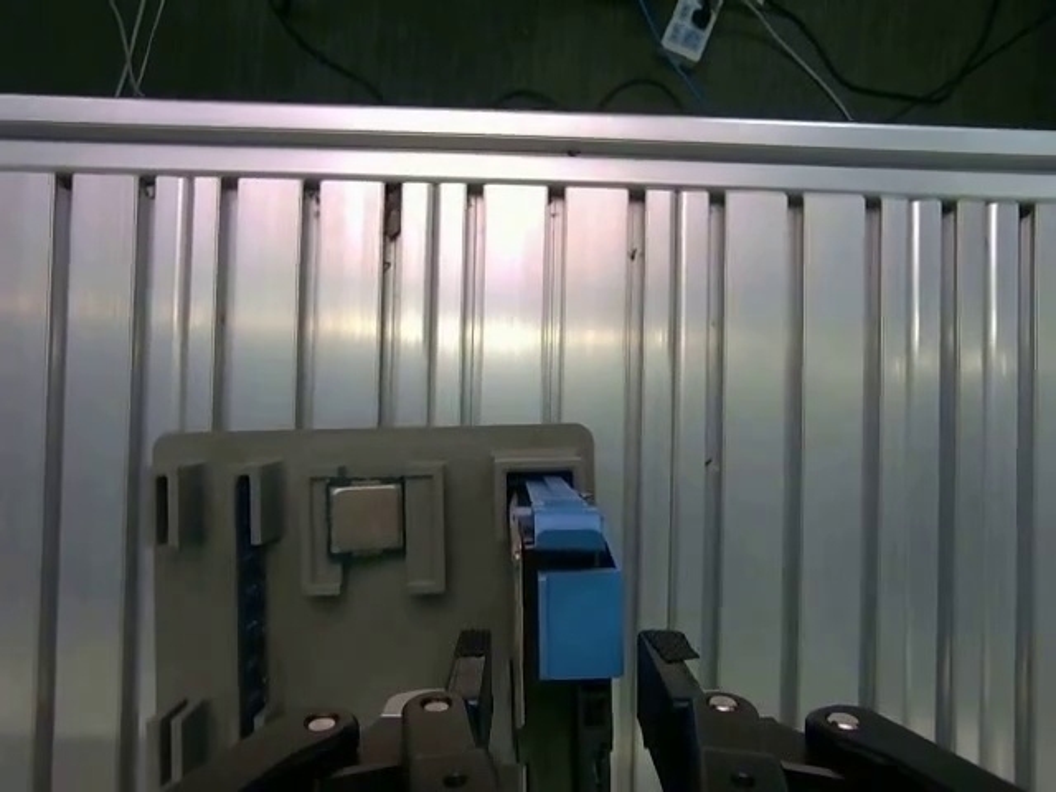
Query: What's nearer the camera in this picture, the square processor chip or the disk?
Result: the disk
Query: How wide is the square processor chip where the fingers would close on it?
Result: approximately 33 millimetres
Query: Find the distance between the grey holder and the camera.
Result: approximately 307 millimetres
